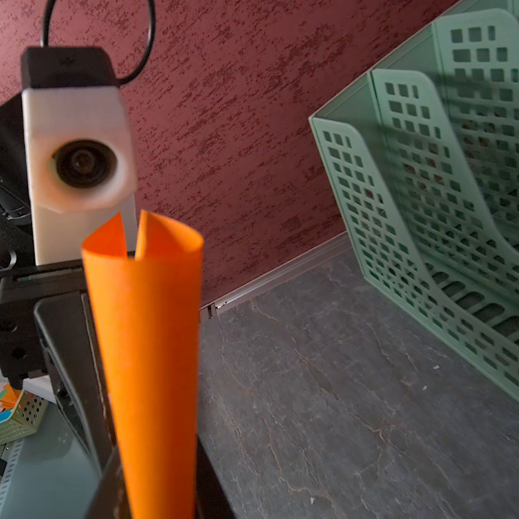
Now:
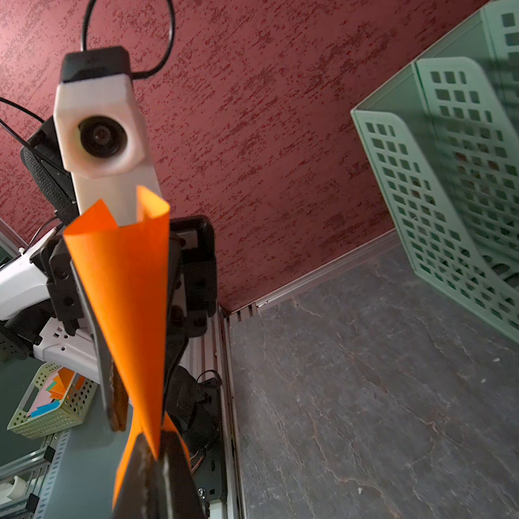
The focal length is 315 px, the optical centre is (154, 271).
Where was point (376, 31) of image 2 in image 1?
[333, 35]
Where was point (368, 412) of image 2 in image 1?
[321, 419]
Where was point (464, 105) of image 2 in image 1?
[415, 119]
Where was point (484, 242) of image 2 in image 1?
[426, 250]
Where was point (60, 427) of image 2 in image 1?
[13, 437]
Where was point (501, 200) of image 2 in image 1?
[444, 213]
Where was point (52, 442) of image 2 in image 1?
[3, 453]
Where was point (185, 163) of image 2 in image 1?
[142, 160]
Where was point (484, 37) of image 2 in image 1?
[434, 51]
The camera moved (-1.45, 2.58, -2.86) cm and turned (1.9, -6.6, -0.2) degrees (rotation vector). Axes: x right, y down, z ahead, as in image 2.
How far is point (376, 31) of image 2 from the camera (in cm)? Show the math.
Match in image 1: (333, 35)
Lens distortion: small, but non-square pixels can throw off triangulation
Depth: about 48.2 cm
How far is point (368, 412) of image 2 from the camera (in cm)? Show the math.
Match in image 1: (321, 419)
Lens distortion: small, but non-square pixels can throw off triangulation
Depth: about 41.4 cm
